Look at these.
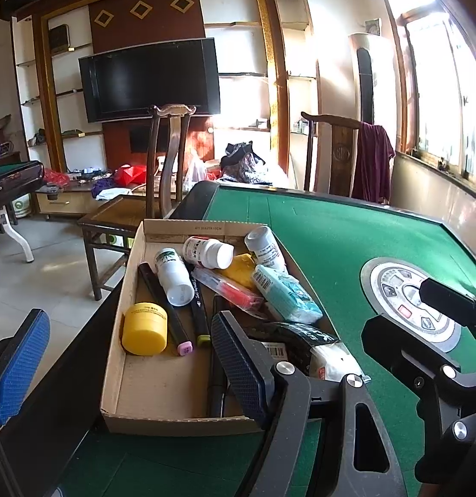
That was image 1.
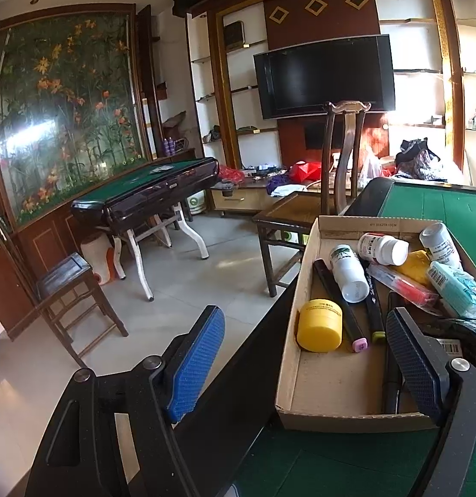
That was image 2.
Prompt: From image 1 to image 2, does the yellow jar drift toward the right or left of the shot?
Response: right

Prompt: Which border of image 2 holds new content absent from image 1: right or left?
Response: left

